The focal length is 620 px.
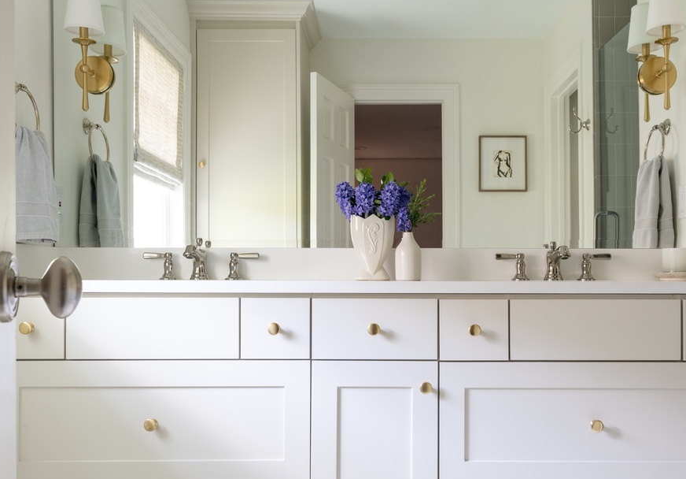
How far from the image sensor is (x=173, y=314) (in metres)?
1.57

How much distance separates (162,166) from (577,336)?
1.35 meters

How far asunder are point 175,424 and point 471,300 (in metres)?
0.80

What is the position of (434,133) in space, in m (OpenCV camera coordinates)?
(0.29, -0.34, 1.97)

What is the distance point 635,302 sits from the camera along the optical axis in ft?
4.89

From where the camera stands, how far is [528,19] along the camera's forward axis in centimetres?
198

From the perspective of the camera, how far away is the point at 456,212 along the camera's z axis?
196cm

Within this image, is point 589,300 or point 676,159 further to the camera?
point 676,159

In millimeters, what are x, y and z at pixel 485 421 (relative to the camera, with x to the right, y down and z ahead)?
(356, 454, 1497)

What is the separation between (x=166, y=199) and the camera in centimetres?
201

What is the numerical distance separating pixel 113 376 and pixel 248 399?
34 centimetres

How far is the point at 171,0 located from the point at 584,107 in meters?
1.36

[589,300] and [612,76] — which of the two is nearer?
[589,300]

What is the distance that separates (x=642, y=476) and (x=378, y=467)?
65cm

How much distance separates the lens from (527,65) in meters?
1.98

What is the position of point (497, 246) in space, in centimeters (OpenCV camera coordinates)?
(49, 2, 194)

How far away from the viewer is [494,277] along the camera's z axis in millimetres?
1942

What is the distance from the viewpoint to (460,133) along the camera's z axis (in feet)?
6.48

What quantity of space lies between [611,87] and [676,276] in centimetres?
64

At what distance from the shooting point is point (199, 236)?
2002 millimetres
